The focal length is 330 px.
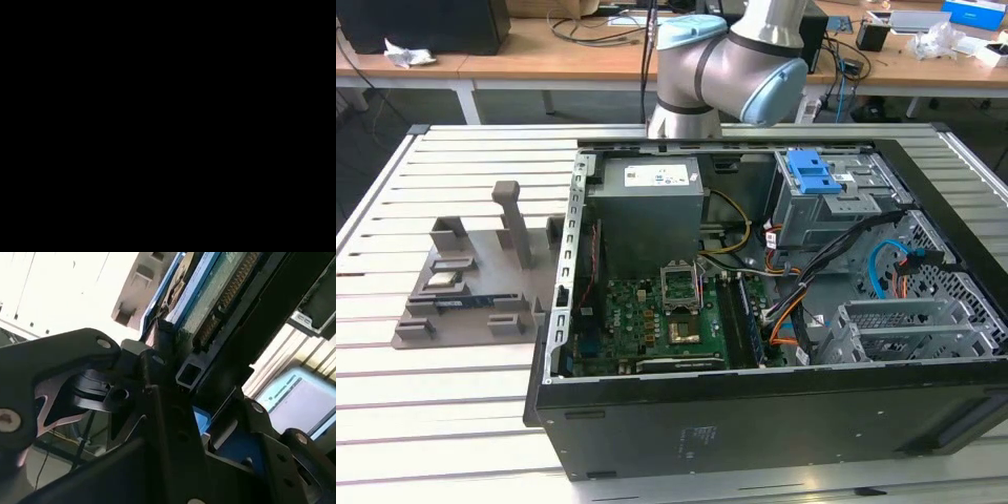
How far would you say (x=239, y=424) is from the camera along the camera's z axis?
0.12 metres

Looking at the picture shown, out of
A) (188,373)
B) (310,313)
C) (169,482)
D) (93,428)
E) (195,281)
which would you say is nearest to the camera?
(169,482)

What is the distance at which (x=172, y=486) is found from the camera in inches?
2.78

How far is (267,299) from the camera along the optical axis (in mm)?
112

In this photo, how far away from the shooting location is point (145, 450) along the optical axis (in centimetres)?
8.6

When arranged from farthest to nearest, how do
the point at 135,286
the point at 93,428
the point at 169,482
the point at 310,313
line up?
the point at 93,428 → the point at 135,286 → the point at 310,313 → the point at 169,482

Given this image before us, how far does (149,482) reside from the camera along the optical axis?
0.253 feet

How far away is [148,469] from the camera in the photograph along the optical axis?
80 millimetres

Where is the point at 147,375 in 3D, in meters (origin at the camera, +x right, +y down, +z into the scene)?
(-0.007, -0.001, 0.111)

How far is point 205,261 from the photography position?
5.85 inches

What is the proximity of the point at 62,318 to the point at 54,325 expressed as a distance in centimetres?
2.9

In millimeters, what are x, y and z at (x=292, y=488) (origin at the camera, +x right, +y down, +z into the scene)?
(34, 30, 89)

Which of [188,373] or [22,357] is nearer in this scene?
[22,357]

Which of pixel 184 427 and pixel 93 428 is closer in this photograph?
pixel 184 427

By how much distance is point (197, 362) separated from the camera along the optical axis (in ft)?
0.41

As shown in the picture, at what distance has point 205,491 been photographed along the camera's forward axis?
74 millimetres

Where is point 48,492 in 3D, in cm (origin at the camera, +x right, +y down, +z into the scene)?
(-2.4, 2.3, 6.5)

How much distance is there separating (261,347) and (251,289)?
0.02 m

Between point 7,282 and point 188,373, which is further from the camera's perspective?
point 7,282

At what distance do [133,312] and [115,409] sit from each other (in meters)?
0.66

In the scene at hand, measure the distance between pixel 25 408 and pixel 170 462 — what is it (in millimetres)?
36

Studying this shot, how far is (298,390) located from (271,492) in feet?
2.63

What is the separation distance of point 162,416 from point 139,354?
1.62 inches
